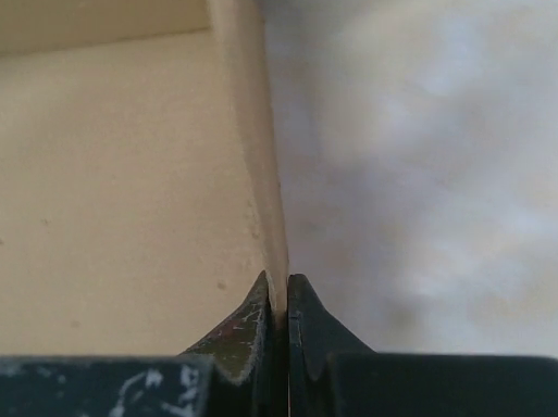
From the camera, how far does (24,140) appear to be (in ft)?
0.557

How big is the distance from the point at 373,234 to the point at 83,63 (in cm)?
12.4

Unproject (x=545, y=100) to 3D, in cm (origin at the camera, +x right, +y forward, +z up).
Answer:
(8.5, 13.4, 3.5)

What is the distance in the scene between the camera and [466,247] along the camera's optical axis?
0.488 feet

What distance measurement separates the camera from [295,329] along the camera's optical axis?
0.092m

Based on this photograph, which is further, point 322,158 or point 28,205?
point 28,205

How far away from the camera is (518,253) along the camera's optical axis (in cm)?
14.5

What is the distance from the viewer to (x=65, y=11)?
151 mm

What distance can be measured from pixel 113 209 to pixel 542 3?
0.163 metres

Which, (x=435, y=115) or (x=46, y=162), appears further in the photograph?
(x=46, y=162)

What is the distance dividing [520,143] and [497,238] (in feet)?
0.108

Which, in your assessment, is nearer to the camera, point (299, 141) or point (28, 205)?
point (299, 141)

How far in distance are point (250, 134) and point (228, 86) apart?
1.8 cm

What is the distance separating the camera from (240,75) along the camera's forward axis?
145mm

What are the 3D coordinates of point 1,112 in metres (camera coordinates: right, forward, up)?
(-0.108, 0.169, 0.037)

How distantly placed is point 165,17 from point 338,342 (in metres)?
0.123

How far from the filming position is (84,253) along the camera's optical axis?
0.173 metres

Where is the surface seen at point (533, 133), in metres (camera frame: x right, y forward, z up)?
(0.083, 0.137, 0.025)

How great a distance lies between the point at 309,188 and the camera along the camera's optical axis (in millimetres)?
157

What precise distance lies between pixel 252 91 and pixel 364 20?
0.044 metres

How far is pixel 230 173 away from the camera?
0.158 meters
